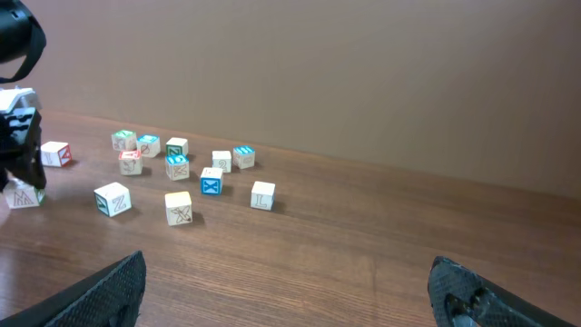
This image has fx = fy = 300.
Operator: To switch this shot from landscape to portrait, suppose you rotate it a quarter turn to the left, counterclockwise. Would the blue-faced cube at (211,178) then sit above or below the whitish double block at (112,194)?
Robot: Above
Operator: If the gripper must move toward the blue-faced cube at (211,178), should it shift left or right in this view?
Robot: Left
